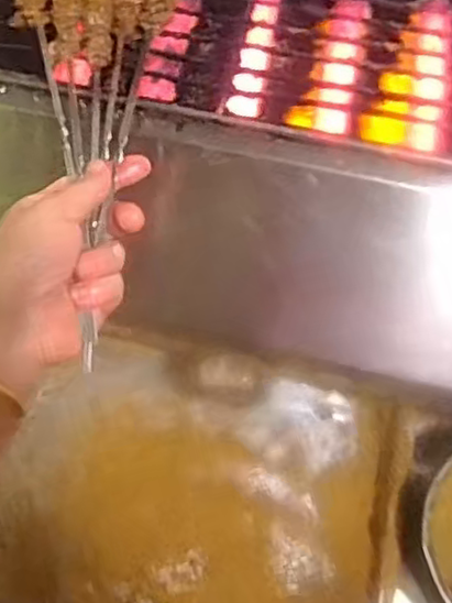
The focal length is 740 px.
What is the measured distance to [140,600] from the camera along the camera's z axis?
0.585 metres

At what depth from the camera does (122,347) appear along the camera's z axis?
644 mm

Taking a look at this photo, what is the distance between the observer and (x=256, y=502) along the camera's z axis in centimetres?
62.7

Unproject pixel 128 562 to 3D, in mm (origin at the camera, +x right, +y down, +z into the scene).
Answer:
(-79, 207, 595)

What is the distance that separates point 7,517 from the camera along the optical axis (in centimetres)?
59.8

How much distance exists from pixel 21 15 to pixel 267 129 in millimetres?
179

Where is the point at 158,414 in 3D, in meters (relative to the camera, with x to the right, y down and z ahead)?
(-0.059, 0.096, 0.640)

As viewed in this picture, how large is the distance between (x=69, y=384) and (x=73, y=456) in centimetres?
6.0

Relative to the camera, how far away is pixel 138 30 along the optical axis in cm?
47.5

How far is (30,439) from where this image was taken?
621mm

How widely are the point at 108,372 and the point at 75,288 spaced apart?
9.44 inches

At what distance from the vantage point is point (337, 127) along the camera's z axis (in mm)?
562

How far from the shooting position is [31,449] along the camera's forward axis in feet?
2.030

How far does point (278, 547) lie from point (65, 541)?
172 millimetres

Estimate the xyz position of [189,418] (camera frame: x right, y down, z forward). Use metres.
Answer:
(-0.033, 0.100, 0.643)

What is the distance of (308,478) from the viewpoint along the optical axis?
63.4cm

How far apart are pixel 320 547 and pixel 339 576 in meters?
0.025

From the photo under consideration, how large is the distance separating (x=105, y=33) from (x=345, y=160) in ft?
0.569
